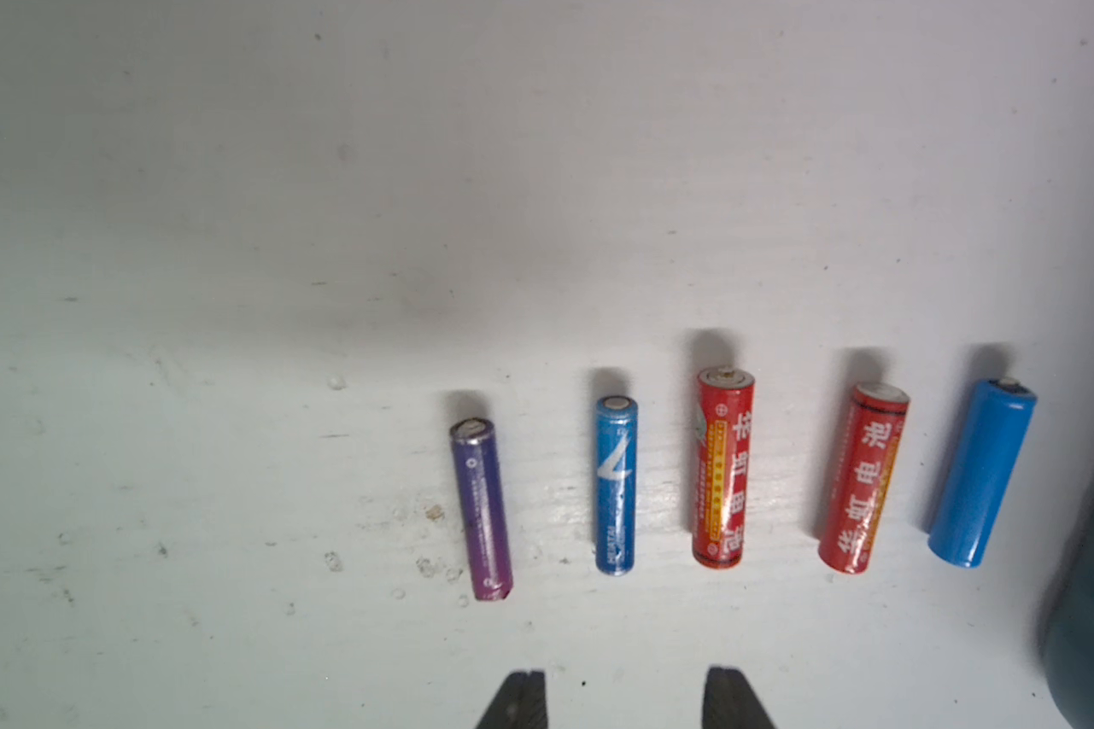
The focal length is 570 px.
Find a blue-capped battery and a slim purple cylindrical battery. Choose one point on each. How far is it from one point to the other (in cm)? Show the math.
Blue-capped battery: at (1000, 403), depth ~ 14.6 cm
Slim purple cylindrical battery: at (470, 434), depth ~ 12.7 cm
Gap in the image plane ~ 12.9 cm
Depth gap = 14.6 - 12.7 = 1.9 cm
Distance = sqrt(gap in the image plane**2 + depth gap**2) = sqrt(12.9**2 + 1.9**2) = 13.0 cm
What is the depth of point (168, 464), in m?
0.13
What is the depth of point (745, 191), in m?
0.13
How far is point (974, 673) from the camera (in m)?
0.20
